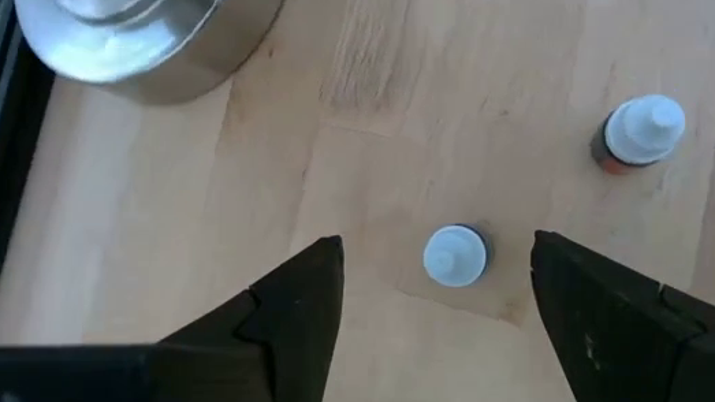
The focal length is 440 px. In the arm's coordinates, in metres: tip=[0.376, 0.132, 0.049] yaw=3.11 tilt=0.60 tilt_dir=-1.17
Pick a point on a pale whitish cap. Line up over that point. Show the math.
Pale whitish cap: pixel (451, 256)
Where the gripper would land: (446, 245)
Error right in the image ~ 0.001 m
Error up in the image ~ -0.003 m
Image right, in the arm's axes = (cos(yaw), sin(yaw)) = (cos(3.11), sin(3.11)) = (-1.000, 0.032)
Image up, in the arm's axes = (-sin(yaw), cos(yaw)) = (-0.032, -1.000)
Move = error right * image right + error up * image up = 0.001 * (-1.000, 0.032) + (-0.003) * (-0.032, -1.000) = (-0.001, 0.003) m
Target = tip + move = (0.376, 0.132) + (-0.001, 0.003) = (0.375, 0.135) m
Length of the move = sqrt((-0.001)**2 + 0.003**2) = 0.003 m
Lined up to begin with (within 0.02 m)? 0.003 < 0.02, so yes
